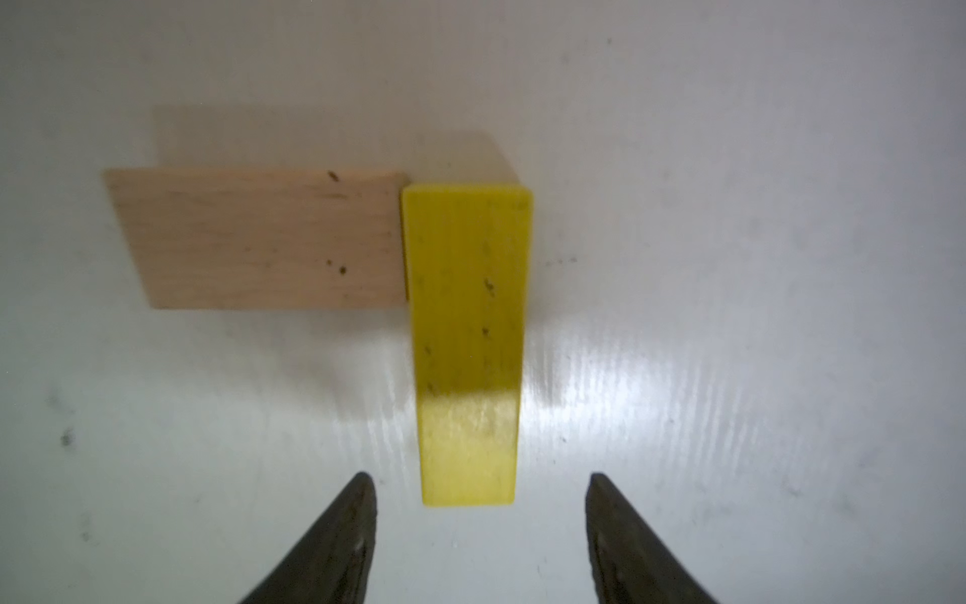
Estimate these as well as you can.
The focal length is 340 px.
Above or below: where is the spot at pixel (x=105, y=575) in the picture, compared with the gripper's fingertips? The spot at pixel (x=105, y=575) appears below the gripper's fingertips in the picture.
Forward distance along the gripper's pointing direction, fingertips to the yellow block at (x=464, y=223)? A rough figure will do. About 1 centimetre, forward only.
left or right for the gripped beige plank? I'd say left.
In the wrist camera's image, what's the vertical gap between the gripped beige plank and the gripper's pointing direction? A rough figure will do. Looks like 7 centimetres up.
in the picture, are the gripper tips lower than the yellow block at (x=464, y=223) Yes.
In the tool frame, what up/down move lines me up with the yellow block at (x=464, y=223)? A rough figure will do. Shift 7 centimetres up.
